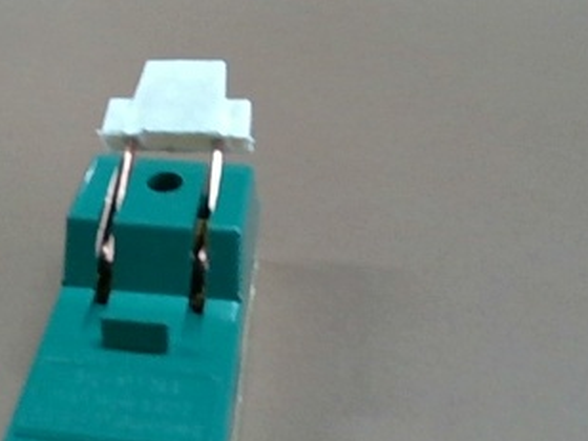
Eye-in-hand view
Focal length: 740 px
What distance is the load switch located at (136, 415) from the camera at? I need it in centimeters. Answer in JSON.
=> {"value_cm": 14.2}
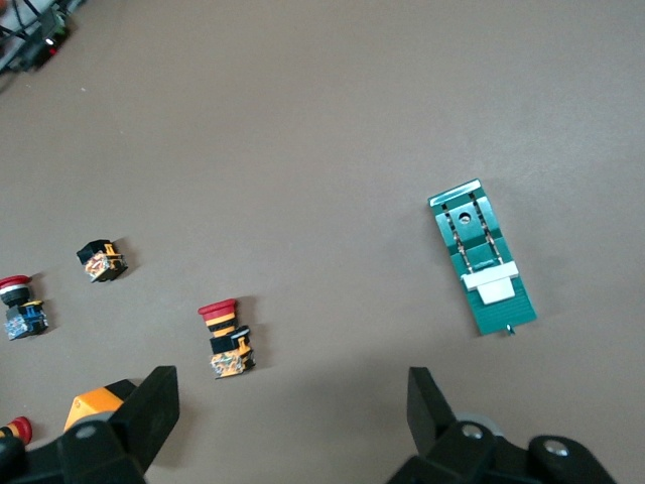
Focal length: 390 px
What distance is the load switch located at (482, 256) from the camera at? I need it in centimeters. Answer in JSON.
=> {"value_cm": 30.3}
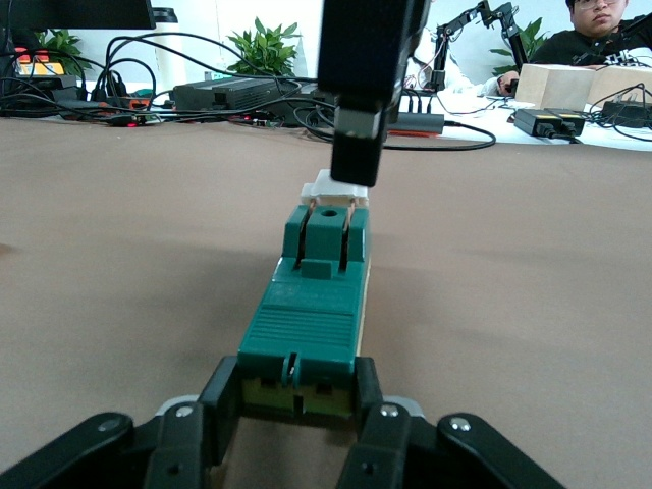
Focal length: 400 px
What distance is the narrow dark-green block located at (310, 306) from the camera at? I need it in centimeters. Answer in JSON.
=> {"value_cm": 16.6}
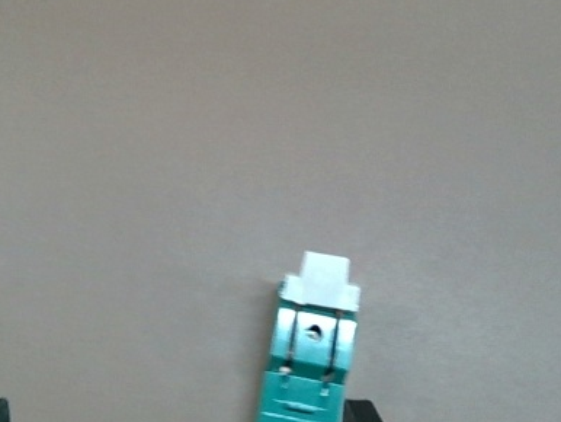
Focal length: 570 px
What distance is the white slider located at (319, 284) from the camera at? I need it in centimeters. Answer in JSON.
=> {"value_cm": 29.1}
